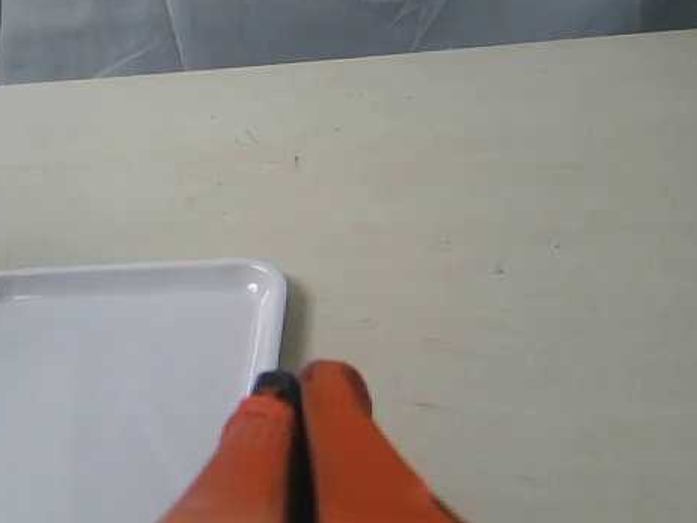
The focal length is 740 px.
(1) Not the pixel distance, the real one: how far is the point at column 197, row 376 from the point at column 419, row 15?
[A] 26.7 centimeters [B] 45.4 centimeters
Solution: [B] 45.4 centimeters
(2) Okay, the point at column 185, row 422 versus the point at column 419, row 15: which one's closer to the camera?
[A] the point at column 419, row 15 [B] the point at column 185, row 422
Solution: [B] the point at column 185, row 422
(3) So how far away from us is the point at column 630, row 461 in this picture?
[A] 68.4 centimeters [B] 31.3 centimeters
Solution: [B] 31.3 centimeters
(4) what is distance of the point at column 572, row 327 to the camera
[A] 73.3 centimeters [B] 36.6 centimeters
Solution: [B] 36.6 centimeters
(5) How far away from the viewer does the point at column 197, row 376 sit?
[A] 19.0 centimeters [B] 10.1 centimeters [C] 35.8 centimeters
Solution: [C] 35.8 centimeters
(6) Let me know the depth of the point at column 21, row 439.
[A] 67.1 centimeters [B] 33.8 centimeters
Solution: [B] 33.8 centimeters
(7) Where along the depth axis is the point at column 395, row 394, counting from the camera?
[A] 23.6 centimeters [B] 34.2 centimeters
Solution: [B] 34.2 centimeters
